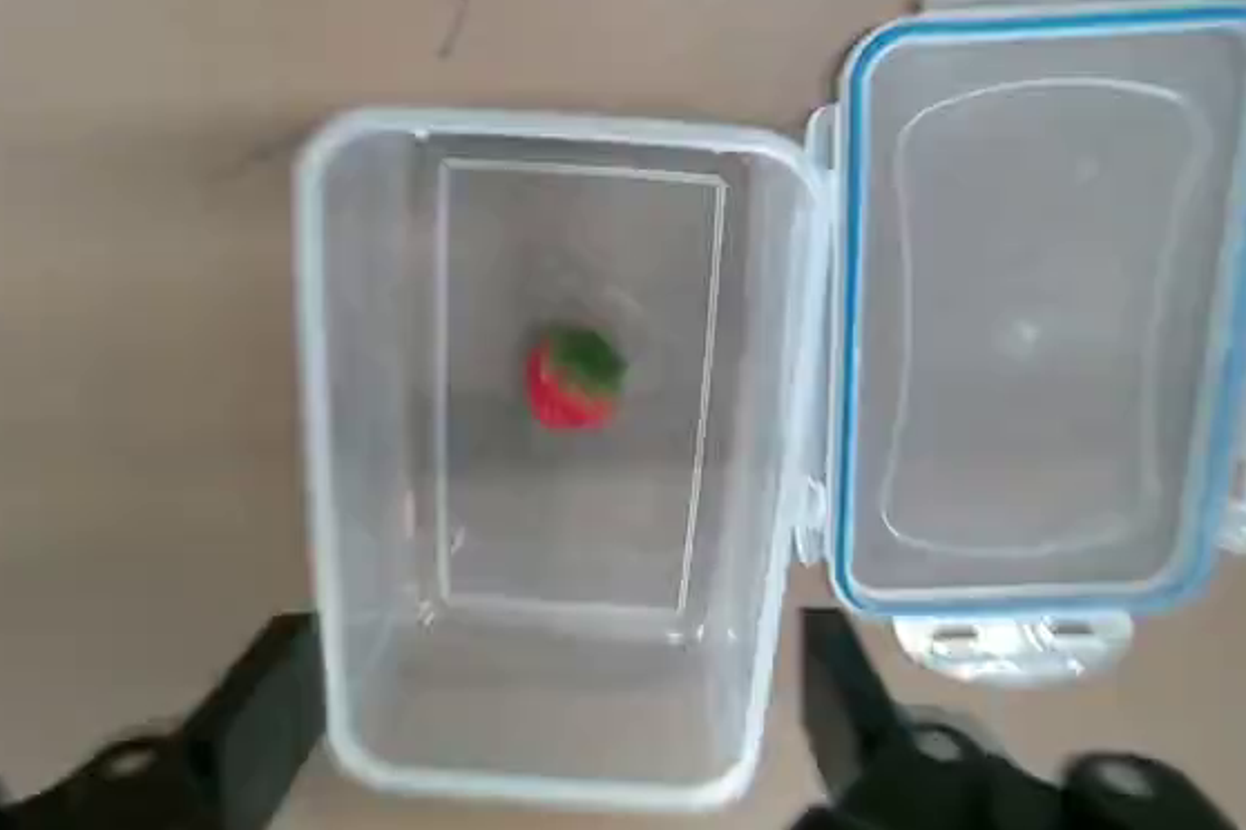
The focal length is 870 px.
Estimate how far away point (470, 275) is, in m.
0.29
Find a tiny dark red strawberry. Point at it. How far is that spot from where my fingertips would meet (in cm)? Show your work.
Where the fingertips would meet: at (567, 618), depth ≈ 15.6 cm
Tiny dark red strawberry: at (570, 375), depth ≈ 27.9 cm
Forward = object depth - fingertip depth = 27.9 - 15.6 = 12.3 cm
Right of the fingertips ≈ -0.6 cm
Down from the fingertips ≈ -3.5 cm
Distance = √(forward² + right² + down²) = √(12.3² + (-0.6)² + (-3.5)²) = 12.8 cm
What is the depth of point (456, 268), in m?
0.29
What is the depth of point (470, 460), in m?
0.31
